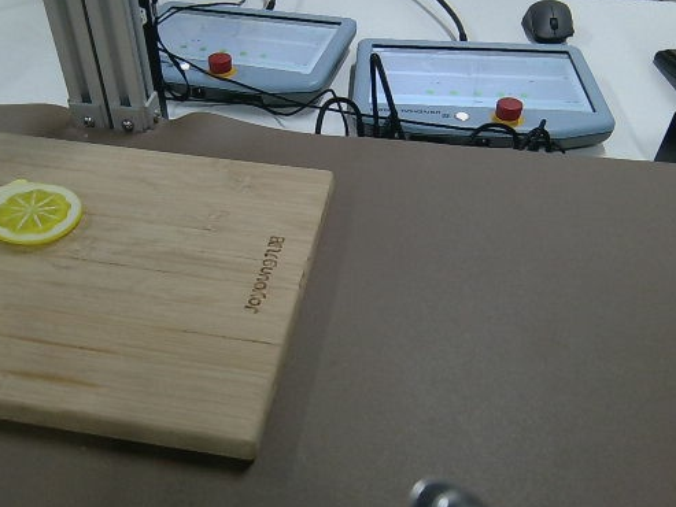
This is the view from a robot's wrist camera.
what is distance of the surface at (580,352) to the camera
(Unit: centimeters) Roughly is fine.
around 38 centimeters

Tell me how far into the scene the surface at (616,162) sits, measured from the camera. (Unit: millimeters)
around 528 millimeters

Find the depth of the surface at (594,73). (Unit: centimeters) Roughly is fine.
around 88 centimeters

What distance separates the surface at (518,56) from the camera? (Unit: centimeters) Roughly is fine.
around 85 centimeters

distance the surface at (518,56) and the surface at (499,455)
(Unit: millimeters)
around 657 millimeters

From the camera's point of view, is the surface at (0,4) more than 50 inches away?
nope

